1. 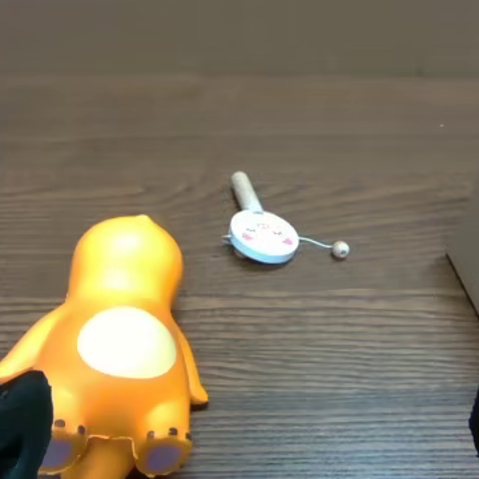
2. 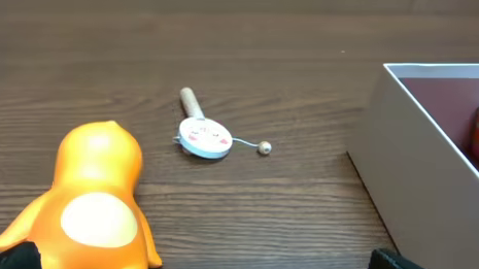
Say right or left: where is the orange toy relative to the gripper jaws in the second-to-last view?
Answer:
Left
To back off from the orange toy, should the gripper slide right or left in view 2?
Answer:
Right
